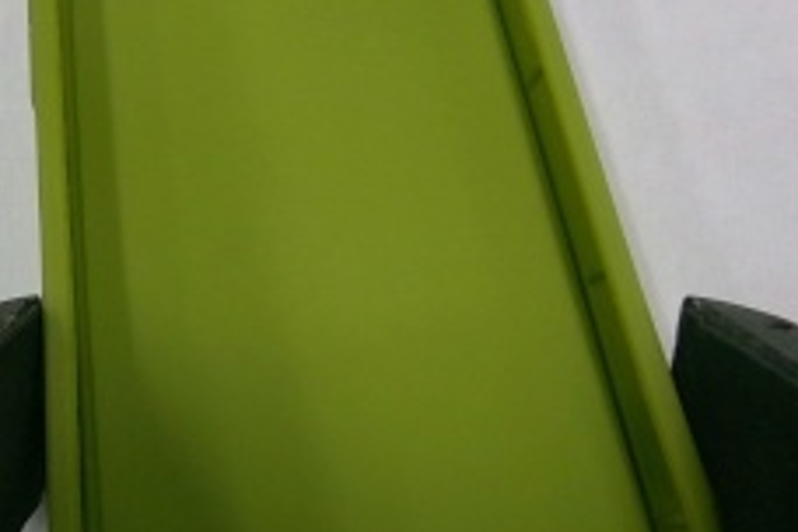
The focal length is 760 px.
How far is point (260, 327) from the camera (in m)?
0.093
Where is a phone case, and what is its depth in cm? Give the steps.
Pixel: (341, 309)
Opposite edges: (46, 302), (637, 281)
Span in the image = √((637 - 46)² + (302 - 281)²) = 591 px
Physical span ≈ 7.0 cm
Distance = focal length × physical span / span in the image = 760 × 7.0 / 591 = 9.0 cm
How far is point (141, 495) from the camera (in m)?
0.085
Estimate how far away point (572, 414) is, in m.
0.091
